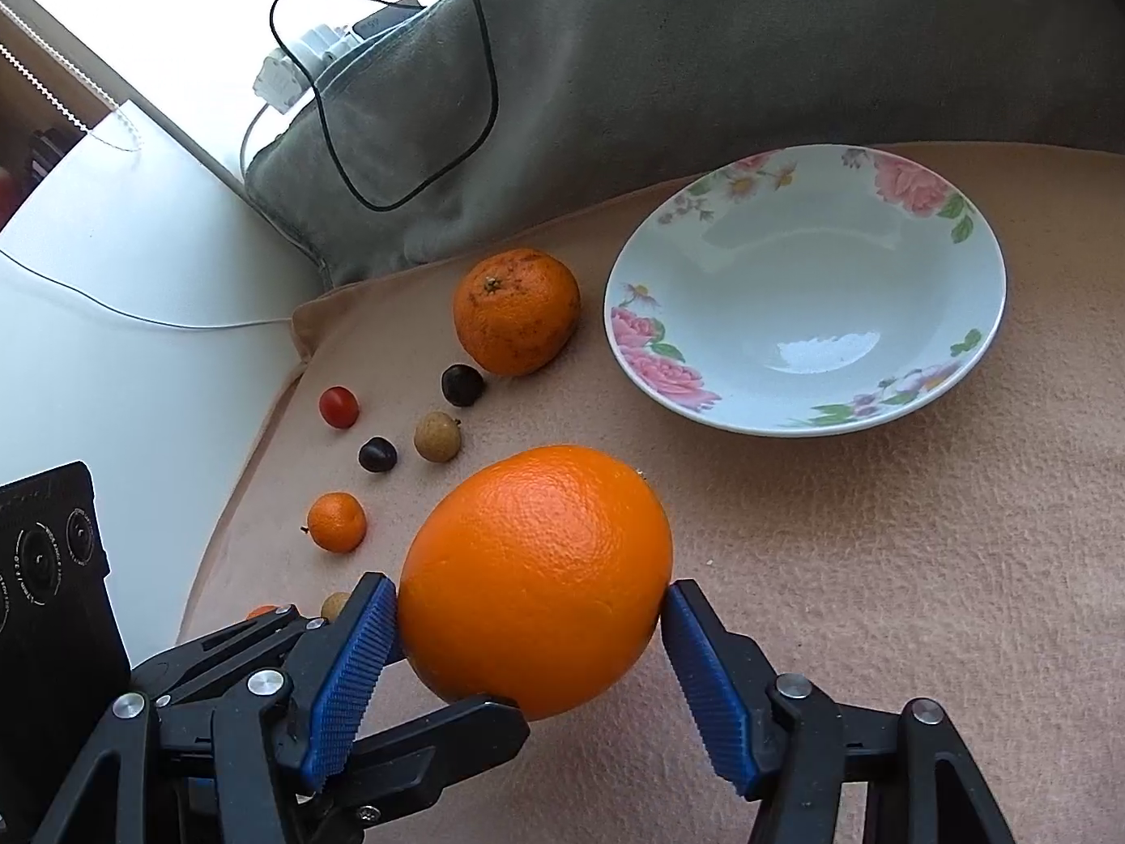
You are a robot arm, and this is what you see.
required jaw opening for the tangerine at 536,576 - 58 millimeters
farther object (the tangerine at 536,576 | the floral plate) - the floral plate
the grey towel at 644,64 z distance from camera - 191 millimeters
